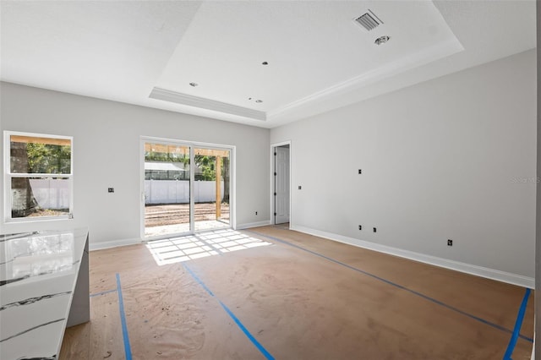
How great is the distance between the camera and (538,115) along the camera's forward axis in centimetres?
86

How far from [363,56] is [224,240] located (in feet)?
14.4

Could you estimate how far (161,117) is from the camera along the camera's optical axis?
5.36 m

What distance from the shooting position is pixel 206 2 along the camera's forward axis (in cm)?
235

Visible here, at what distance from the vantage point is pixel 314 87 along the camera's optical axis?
4.52m

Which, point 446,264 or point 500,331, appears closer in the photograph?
point 500,331

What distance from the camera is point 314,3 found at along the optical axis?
2.37 m

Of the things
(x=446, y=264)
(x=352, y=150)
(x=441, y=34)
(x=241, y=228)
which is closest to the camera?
(x=441, y=34)

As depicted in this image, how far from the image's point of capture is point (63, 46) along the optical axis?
286cm

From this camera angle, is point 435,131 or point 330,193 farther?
point 330,193

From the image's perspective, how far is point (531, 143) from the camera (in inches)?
119

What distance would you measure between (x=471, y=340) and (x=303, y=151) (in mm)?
4700

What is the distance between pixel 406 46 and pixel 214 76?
2.85 m

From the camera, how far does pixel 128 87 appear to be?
409 cm

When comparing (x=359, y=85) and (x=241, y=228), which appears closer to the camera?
(x=359, y=85)

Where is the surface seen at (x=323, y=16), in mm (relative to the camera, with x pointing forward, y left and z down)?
(2557, -560, -1734)

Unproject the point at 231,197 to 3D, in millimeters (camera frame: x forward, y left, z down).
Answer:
(6645, 1083, 477)

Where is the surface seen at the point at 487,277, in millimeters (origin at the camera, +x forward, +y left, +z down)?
(3334, -2997, 1350)

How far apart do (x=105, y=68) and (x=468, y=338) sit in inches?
204

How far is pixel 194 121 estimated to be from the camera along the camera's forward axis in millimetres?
5852

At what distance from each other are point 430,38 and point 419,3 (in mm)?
742

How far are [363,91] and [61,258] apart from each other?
4.64 meters

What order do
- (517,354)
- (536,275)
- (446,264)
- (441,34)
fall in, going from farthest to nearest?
(446,264) → (441,34) → (517,354) → (536,275)
